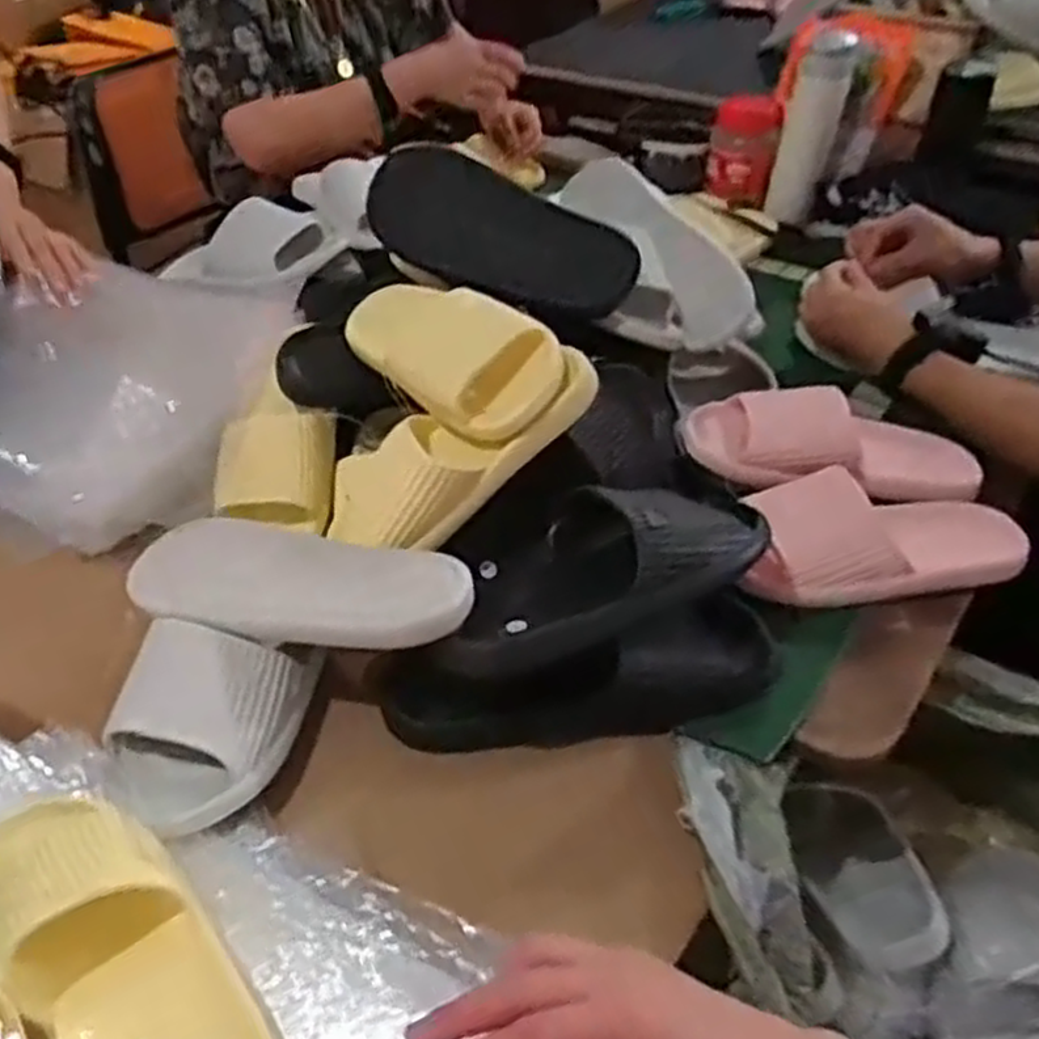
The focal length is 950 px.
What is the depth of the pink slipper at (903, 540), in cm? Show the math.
Opposite edges: (769, 536), (1028, 538)
Real size across the view ~ 21.4 cm
Size in pixels = sqrt((1028 - 769)**2 + (538 - 536)**2) = 259 px
Distance from the camera = focal length * real size / size in pixels = 950 * 21.4 / 259 = 78.5 cm
